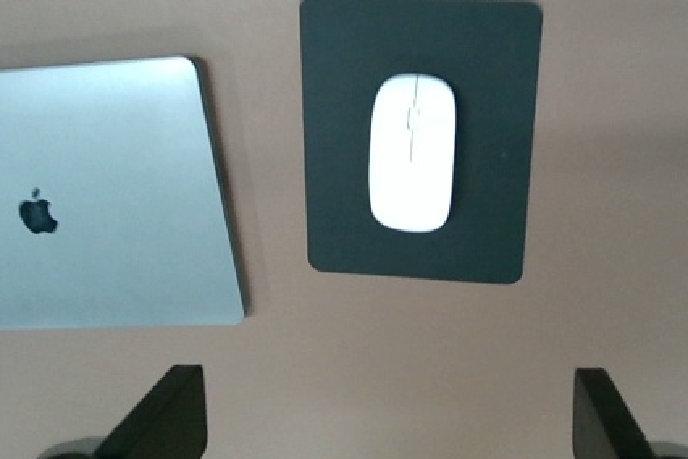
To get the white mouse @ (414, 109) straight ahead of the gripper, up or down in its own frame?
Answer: Move the gripper up.
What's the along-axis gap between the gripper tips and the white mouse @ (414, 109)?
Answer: Around 10.4 inches forward.
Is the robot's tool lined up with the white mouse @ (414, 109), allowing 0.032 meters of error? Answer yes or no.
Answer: No
